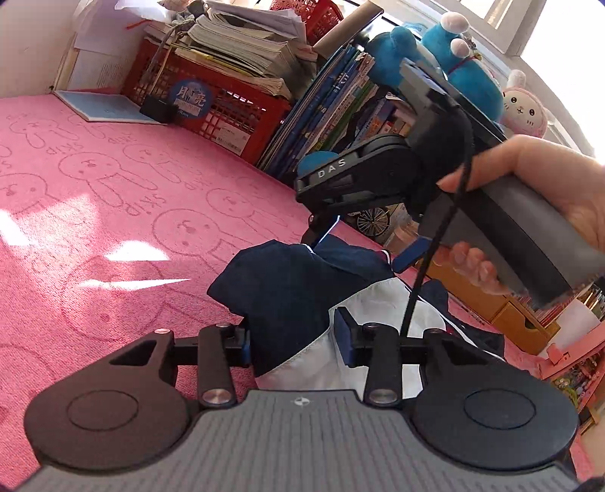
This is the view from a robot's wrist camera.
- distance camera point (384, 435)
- ~46 mm
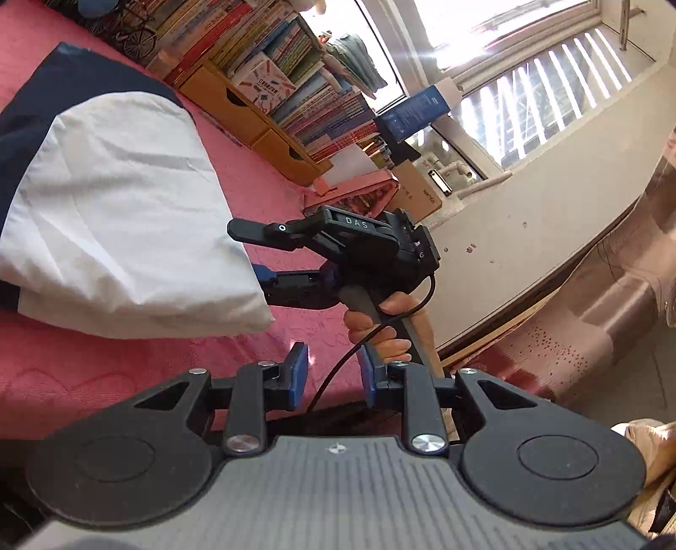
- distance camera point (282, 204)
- ~670 mm
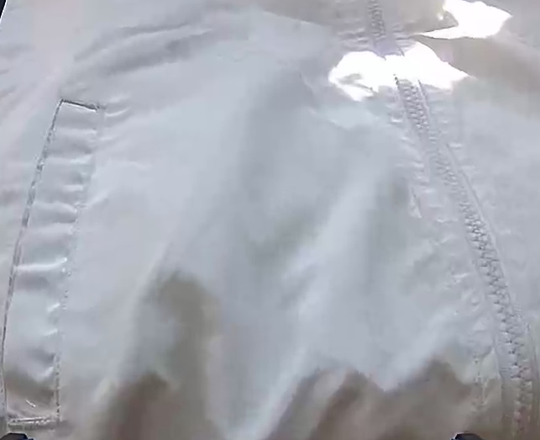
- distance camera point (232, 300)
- ~176 mm
